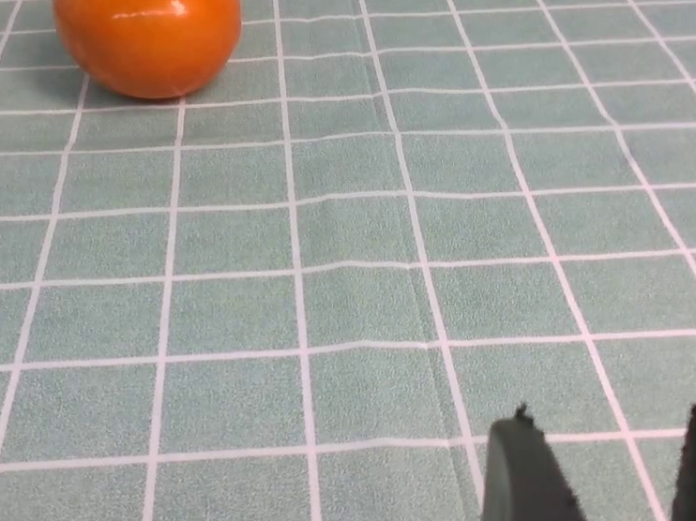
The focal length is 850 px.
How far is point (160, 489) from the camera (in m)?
0.26
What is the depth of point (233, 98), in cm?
42.1
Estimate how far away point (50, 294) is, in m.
0.33
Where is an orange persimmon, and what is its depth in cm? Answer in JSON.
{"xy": [144, 16], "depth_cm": 36.8}
